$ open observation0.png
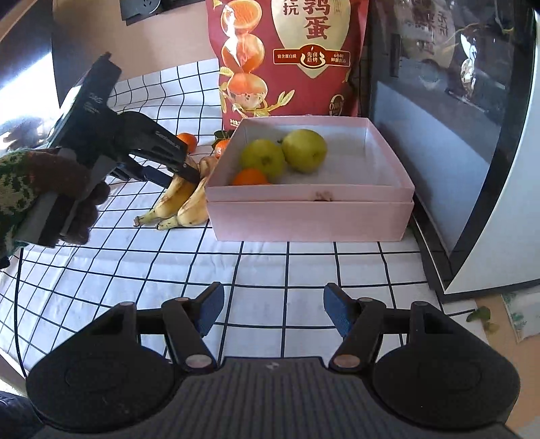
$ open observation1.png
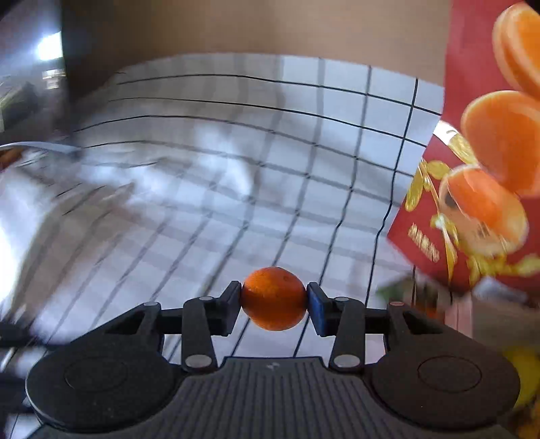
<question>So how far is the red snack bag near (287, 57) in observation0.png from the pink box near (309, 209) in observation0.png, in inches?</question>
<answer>10.2 inches</answer>
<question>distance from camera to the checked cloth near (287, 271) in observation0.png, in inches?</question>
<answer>9.1 inches</answer>
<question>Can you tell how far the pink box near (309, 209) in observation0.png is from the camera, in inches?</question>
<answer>8.9 inches</answer>
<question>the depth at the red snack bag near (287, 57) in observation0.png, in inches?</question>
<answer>12.5 inches</answer>
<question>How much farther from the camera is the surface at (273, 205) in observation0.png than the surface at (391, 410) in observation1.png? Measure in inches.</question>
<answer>7.5 inches</answer>
